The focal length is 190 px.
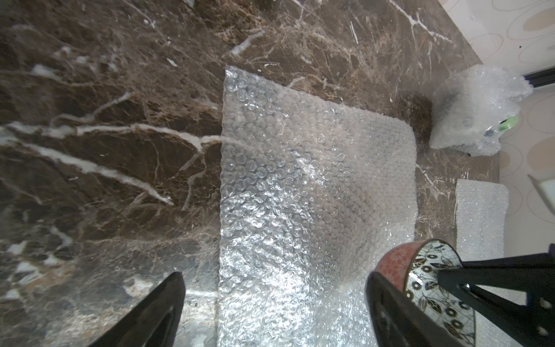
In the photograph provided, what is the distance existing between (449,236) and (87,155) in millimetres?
535

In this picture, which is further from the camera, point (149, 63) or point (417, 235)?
point (417, 235)

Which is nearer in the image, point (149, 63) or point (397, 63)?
point (149, 63)

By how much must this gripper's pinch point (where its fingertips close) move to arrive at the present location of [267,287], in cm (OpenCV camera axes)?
(-0.6, 4.9, 8.5)

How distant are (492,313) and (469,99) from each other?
0.817 ft

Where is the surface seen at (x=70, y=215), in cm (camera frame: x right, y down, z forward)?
(-12.2, 2.4, 11.6)

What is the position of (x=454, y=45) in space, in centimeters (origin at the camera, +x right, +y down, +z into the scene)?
(38.0, -25.3, 40.8)

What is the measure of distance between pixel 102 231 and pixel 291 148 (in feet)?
0.513

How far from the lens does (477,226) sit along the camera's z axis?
0.436 m

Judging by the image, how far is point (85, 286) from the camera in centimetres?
11.9

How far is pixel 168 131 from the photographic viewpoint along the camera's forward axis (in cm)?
14.3

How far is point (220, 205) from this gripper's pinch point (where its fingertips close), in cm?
8.3

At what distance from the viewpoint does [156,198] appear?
0.138m

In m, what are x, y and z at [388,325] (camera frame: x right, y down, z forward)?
(0.047, 0.059, 0.080)

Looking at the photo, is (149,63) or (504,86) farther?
(504,86)

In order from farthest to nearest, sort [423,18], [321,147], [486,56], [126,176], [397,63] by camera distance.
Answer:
[486,56]
[423,18]
[397,63]
[321,147]
[126,176]

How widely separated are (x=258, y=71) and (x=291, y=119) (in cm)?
5.2

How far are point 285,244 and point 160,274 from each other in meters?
0.106

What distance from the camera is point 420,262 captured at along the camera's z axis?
199mm

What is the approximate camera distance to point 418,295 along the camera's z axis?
0.209m

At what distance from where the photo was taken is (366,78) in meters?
0.259

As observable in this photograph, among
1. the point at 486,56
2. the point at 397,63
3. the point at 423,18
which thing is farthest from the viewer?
the point at 486,56

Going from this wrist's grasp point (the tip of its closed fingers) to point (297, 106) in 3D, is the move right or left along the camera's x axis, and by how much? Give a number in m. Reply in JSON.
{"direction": "right", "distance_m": 0.024}

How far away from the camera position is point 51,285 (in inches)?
4.39

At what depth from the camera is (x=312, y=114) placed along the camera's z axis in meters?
0.211

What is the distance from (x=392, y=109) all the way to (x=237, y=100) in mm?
241

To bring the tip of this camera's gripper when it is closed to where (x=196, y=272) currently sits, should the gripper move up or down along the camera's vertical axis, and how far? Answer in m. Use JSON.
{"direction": "down", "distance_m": 0.021}
